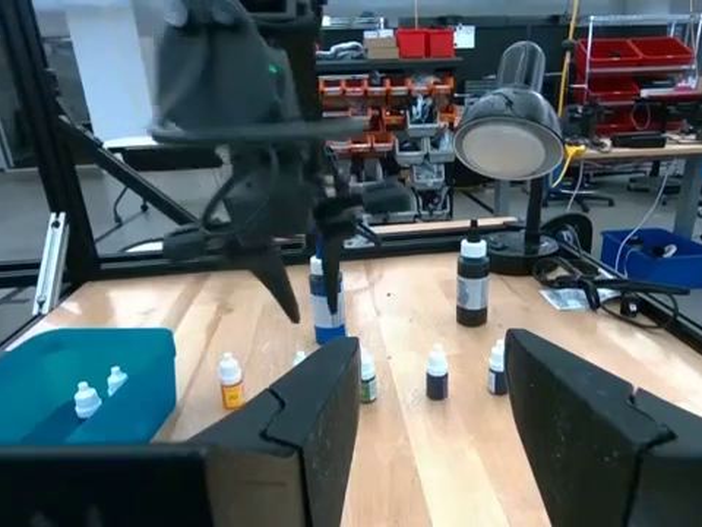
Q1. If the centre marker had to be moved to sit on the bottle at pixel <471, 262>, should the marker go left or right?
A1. right

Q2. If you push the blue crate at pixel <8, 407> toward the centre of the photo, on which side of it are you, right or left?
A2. left

